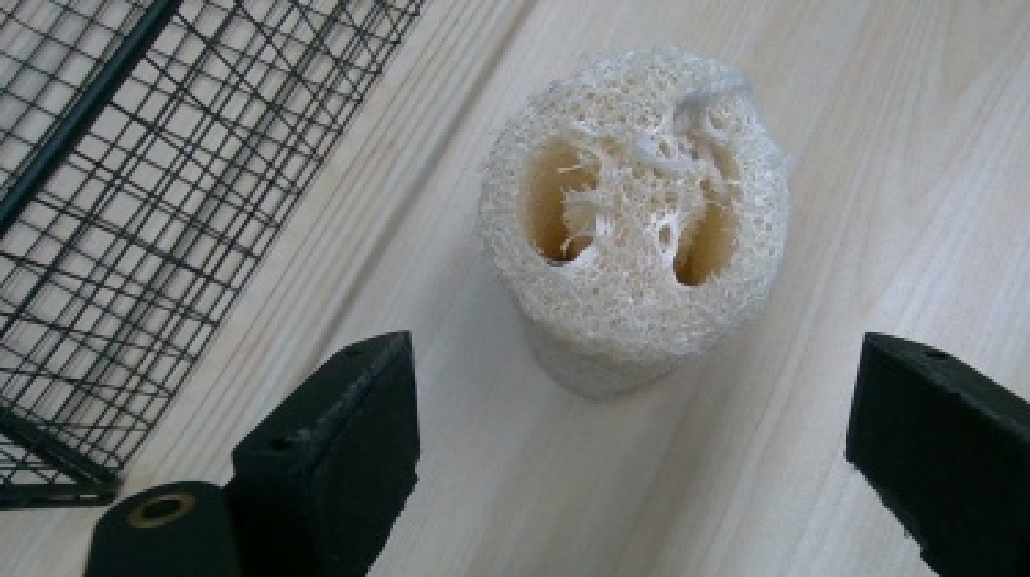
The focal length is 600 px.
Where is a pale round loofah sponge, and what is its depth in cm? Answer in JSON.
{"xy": [635, 182], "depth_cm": 11.7}
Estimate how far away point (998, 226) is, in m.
0.19
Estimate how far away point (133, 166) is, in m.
0.21
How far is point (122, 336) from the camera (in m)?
0.20
